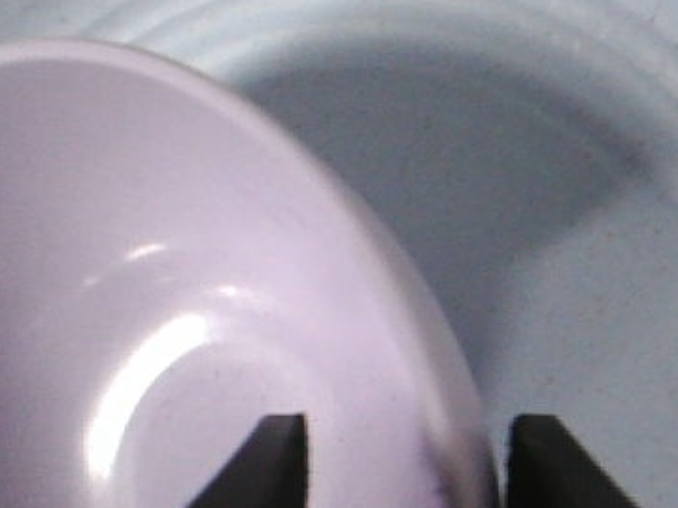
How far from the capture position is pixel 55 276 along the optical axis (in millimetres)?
175

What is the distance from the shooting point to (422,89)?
17.4cm

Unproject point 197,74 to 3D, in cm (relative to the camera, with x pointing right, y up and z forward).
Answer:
(-1.8, 2.3, 12.4)

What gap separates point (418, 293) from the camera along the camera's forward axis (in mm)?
104

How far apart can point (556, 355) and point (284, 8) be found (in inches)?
3.30

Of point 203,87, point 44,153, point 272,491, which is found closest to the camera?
point 272,491

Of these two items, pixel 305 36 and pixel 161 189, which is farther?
pixel 305 36

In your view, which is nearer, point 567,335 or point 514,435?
point 514,435

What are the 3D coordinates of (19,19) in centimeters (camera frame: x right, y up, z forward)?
(-6.1, 4.5, 18.8)

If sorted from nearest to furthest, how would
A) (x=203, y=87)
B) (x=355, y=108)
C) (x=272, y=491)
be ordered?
1. (x=272, y=491)
2. (x=203, y=87)
3. (x=355, y=108)

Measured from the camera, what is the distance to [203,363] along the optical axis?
0.574 feet

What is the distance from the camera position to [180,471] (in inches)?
6.84

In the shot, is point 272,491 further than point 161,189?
No

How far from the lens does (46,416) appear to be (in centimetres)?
17.9

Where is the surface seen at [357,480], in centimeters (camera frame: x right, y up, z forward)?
(0.3, -3.7, 15.4)

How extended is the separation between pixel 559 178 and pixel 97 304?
8.8 cm

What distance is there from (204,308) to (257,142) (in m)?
0.057

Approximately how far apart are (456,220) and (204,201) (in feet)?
0.153

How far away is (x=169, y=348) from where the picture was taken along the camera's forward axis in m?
0.177

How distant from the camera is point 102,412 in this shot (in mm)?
179

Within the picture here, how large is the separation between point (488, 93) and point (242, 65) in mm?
49

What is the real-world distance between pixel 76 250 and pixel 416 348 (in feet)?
0.300

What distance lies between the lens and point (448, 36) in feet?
0.562
